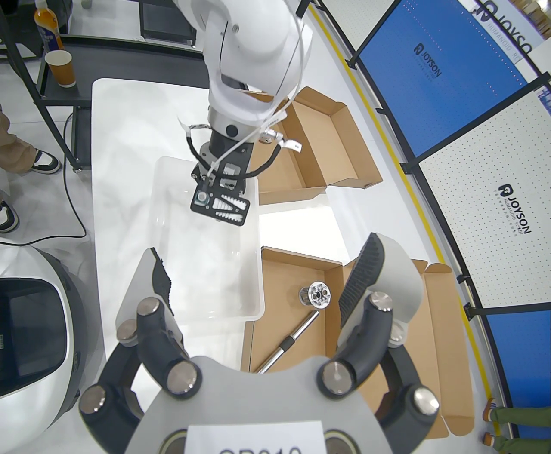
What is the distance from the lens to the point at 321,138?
26.44 inches

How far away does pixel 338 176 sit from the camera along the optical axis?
0.639 metres

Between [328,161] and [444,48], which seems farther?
[444,48]

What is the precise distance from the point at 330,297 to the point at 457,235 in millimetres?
1911

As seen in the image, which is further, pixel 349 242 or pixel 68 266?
pixel 349 242

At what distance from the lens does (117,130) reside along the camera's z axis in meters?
0.458

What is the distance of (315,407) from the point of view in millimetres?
52

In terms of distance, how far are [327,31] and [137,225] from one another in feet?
10.506

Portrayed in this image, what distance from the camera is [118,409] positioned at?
0.204 feet

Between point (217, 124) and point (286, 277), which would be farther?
point (286, 277)

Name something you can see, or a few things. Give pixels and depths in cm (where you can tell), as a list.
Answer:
- round metal hub (315, 296): 45.0 cm
- rod (286, 341): 43.1 cm
- cardboard box (334, 275): 49.6 cm
- clear bin (201, 278)

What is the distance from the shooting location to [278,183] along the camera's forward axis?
1.945ft

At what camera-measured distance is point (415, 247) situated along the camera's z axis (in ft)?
5.306

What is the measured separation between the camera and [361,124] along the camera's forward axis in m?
1.897

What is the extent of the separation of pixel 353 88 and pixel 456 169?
49.87 inches

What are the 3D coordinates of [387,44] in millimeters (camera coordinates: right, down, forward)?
(1219, -1834, 1892)

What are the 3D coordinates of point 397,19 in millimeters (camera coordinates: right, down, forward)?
(1264, -1998, 1760)

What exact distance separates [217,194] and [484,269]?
2.224 metres
